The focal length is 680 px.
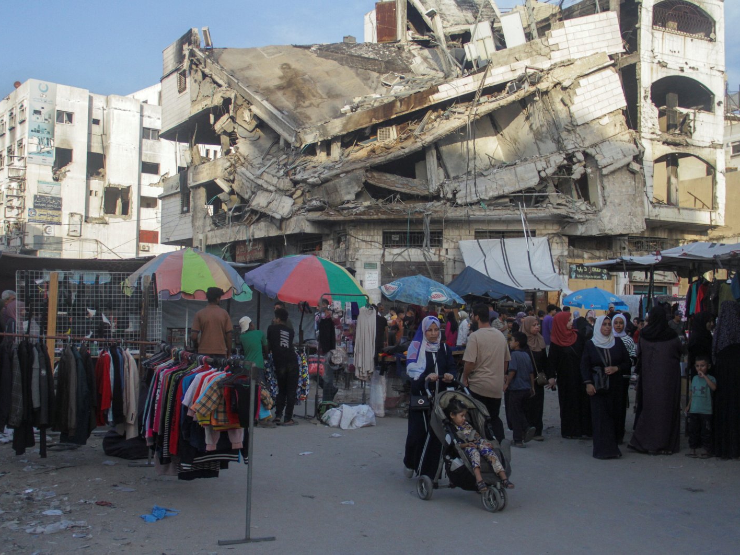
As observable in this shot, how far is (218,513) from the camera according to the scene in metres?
5.71

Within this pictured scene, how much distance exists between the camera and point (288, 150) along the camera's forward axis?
93.1ft

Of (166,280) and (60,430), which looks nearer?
(60,430)

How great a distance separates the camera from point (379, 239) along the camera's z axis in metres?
25.3

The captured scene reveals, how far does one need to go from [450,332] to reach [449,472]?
8004mm

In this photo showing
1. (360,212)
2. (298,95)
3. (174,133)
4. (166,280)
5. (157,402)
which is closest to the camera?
(157,402)

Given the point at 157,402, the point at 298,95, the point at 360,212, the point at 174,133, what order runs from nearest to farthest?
1. the point at 157,402
2. the point at 360,212
3. the point at 298,95
4. the point at 174,133

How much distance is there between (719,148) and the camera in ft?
95.0

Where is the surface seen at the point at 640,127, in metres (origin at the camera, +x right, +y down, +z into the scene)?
(11.01, -6.11, 27.44)

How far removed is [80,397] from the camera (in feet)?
23.2

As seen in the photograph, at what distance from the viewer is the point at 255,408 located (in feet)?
18.7

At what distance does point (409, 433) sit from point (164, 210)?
33.5 m

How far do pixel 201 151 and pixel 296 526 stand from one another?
54.3m

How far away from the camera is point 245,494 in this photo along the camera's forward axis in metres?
6.41

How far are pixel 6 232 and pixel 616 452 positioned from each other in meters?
50.1

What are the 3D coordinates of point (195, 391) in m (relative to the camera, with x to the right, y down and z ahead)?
(-1.42, 0.93, 5.59)

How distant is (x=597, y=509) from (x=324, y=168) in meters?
20.4

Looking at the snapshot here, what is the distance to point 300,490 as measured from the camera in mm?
6518

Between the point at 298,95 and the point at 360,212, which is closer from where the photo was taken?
the point at 360,212

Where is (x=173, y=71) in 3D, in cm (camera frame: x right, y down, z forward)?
(-977, -1027, 3422)

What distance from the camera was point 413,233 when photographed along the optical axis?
25686mm

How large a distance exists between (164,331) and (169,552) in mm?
10961
